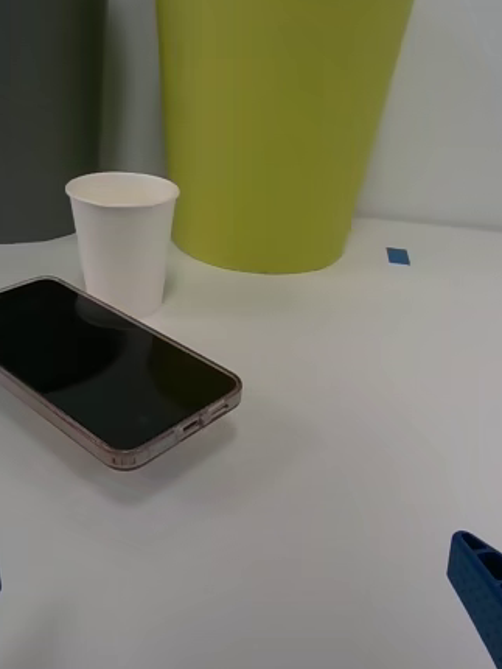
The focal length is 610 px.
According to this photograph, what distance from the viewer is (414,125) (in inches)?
24.04

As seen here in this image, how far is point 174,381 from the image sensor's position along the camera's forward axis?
11.32 inches

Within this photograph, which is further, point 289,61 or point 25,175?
point 25,175

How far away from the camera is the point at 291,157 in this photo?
45.4cm

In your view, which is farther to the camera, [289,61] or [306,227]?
[306,227]

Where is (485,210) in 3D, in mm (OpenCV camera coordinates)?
(242, -127, 650)

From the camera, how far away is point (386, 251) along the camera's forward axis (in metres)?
0.575

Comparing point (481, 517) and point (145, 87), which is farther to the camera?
point (145, 87)

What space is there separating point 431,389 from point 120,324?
7.46 inches

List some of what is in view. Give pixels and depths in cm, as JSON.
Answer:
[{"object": "white table", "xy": [366, 503], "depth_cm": 28.2}]

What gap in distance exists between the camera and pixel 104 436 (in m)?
0.249

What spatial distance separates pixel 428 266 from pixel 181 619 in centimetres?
41.2

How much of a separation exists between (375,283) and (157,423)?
0.971 feet

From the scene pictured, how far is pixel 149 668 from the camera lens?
7.84 inches

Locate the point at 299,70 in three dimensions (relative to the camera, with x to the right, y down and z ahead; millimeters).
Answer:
(32, -175, 420)

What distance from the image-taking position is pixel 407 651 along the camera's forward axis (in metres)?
0.216

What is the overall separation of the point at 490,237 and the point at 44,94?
1.449 ft

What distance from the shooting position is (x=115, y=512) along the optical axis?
260 millimetres
